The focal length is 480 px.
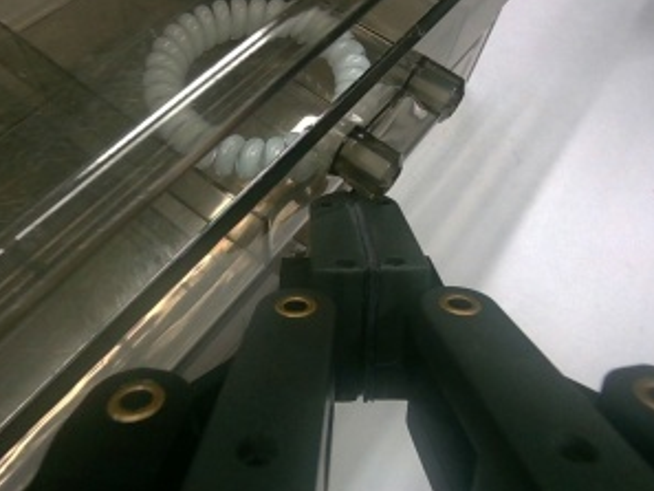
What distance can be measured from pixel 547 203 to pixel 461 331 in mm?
152

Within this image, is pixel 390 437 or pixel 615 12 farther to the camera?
pixel 615 12

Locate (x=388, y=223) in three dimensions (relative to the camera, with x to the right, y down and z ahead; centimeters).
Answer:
(1.3, -0.5, 10.1)

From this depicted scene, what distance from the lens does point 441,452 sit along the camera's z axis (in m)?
0.070

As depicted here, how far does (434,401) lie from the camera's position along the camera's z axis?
0.071m

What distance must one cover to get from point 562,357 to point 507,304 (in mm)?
26

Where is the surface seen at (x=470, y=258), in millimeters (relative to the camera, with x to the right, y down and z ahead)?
(55, 5, 185)

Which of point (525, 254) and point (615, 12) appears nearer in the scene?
point (525, 254)

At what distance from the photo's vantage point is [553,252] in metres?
0.191

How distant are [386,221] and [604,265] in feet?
0.433

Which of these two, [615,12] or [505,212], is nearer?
[505,212]

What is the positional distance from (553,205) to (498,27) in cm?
11.1

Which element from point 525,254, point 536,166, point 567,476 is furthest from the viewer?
point 536,166

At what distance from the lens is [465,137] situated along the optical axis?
213 mm

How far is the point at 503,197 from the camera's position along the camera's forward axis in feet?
0.657

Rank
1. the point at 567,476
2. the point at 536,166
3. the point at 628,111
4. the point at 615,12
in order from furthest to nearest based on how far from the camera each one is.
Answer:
the point at 615,12 → the point at 628,111 → the point at 536,166 → the point at 567,476

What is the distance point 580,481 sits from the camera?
1.87 inches

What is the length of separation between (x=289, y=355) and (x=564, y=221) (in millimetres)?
169

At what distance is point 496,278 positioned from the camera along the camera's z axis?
0.599ft

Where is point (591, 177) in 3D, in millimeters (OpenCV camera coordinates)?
(116, -30, 210)

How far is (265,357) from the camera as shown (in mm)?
66

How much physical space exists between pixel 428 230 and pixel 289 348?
0.131 m

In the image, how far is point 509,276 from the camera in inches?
7.23
